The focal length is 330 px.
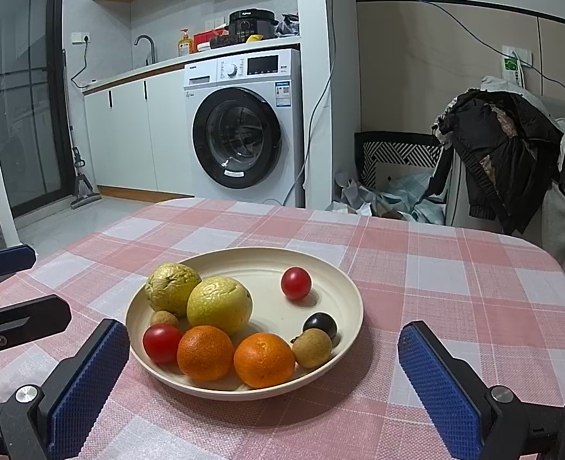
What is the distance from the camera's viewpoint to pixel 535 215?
81.3 centimetres

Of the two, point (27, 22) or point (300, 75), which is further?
point (27, 22)

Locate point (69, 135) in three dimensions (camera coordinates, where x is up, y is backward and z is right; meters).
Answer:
(0.718, -2.010, -1.594)

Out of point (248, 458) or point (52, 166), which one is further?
point (52, 166)

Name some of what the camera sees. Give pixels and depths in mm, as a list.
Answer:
- yellow-green citrus (219, 304): 230 mm
- dark plum (320, 322): 238 mm
- cream plate (336, 286): 296 mm
- wrinkled yellow fruit (172, 287): 257 mm

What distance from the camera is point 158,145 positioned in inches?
73.00

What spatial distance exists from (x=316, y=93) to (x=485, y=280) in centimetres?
114.5

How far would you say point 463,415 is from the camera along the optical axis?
0.207 feet

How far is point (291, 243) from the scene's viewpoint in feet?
1.391

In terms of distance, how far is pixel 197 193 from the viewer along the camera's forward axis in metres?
1.688

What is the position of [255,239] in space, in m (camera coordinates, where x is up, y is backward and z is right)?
(-0.012, -0.439, -0.036)

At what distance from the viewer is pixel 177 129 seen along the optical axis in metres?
1.744

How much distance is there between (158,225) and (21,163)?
6.939 ft

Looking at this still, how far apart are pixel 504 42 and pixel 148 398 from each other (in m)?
1.918

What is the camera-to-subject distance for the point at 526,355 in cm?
20.4

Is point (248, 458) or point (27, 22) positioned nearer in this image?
point (248, 458)

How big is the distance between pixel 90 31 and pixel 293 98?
1914 mm

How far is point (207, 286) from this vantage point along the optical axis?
0.240 meters
